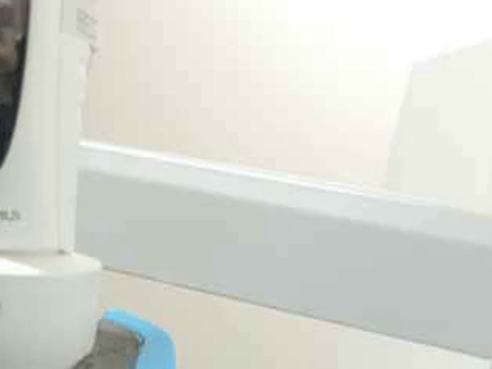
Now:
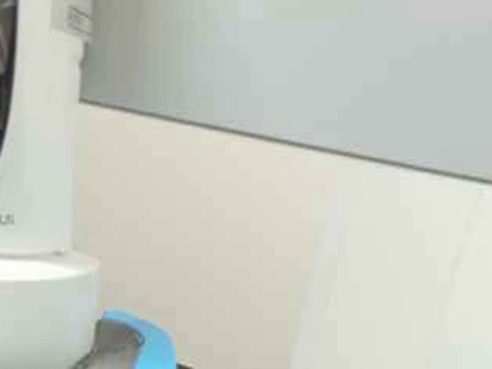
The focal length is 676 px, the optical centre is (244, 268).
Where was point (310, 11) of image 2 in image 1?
[317, 233]
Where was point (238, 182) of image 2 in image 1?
[265, 327]
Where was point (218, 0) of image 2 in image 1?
[263, 224]
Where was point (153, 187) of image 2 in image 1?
[187, 329]
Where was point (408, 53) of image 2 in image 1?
[373, 259]
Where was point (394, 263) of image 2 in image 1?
out of view
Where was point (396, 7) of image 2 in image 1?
[366, 233]
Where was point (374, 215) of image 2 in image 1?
[376, 358]
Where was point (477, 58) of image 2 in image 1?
[413, 263]
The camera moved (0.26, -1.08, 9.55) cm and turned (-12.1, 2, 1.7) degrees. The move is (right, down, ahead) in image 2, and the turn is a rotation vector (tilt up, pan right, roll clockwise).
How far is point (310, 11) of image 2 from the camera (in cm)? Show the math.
Same point in image 1: (317, 233)
Lens distortion: small
Without the rotation = (317, 233) rotated by (12.1, -2, -1.7) degrees = (292, 85)
Shift in y = 85 - 11 = 74 px
Pixels from centre = 85 - 268 = -183 px
Depth = (focal length × move down - pixels from centre × move ahead) / shift = (676 × (-1.08) - (-183) × 9.55) / 74 = (-730.08 - (-1747.65)) / 74 = 1017.57 / 74 = 13.8 cm
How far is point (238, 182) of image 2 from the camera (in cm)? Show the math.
Same point in image 1: (265, 327)
Lens distortion: small
Without the rotation = (265, 327) rotated by (12.1, -2, -1.7) degrees = (241, 183)
Shift in x = 241 - 238 = 3 px, too small to triangulate
Estimated depth ≈ 101.3 cm
